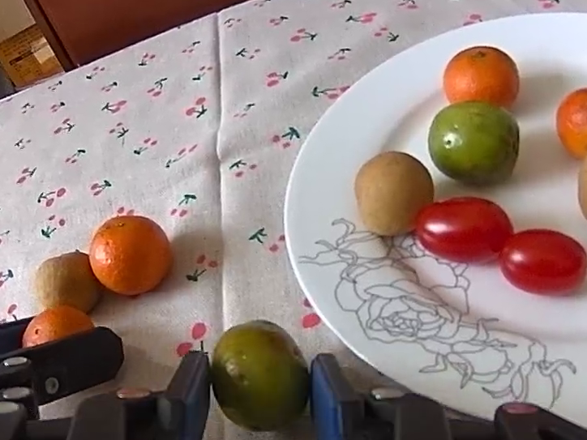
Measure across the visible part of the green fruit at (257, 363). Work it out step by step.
Physical size ≈ 2.7 cm
Endpoints: (250, 320), (269, 431)
Size in the image = sqrt((269 - 250)^2 + (431 - 320)^2) = 113 px
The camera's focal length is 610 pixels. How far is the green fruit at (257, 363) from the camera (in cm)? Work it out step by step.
Depth = focal length * physical size / size in the image = 610 * 2.7 / 113 = 14.6 cm
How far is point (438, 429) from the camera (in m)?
0.084
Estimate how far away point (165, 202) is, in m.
0.268
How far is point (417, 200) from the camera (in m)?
0.188
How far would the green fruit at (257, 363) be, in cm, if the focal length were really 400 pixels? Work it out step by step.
Depth = focal length * physical size / size in the image = 400 * 2.7 / 113 = 9.6 cm
